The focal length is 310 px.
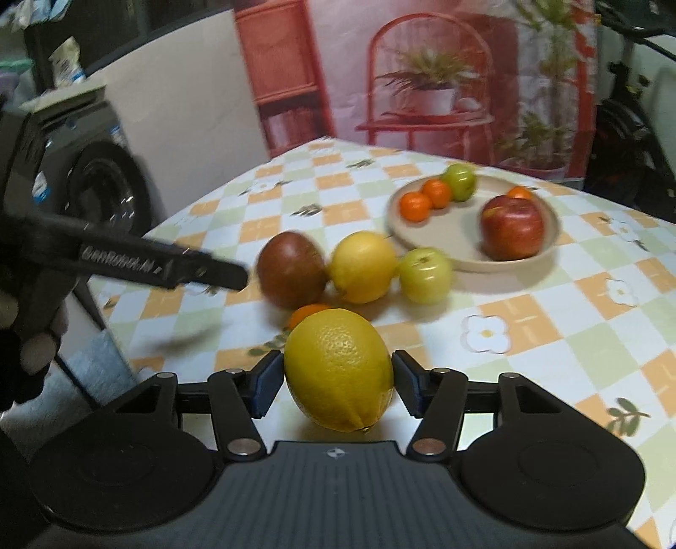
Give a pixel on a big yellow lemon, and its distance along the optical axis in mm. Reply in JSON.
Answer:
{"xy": [338, 367], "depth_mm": 118}

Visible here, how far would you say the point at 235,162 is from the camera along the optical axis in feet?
3.970

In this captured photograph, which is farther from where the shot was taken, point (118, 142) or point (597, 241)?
point (118, 142)

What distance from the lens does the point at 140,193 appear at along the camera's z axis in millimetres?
1091

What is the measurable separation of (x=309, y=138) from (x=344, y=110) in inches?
5.28

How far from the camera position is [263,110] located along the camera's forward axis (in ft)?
2.662

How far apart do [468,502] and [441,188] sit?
34.8 centimetres

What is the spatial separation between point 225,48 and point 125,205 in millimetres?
741

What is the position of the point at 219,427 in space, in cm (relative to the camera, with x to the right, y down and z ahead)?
(-2.7, 3.4, 6.3)

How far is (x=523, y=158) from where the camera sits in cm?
95.0

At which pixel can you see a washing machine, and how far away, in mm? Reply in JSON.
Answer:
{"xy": [105, 190], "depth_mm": 1001}

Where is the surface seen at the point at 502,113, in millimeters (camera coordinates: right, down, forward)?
(559, -556, 849)

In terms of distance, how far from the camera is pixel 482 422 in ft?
0.523

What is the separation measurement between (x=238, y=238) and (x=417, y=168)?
12.02 inches

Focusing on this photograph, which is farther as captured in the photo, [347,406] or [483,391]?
[347,406]

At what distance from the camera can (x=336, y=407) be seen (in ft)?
0.382

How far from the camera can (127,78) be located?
88.6 centimetres

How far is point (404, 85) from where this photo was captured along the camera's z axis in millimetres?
795

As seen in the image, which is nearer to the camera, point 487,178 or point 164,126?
point 487,178
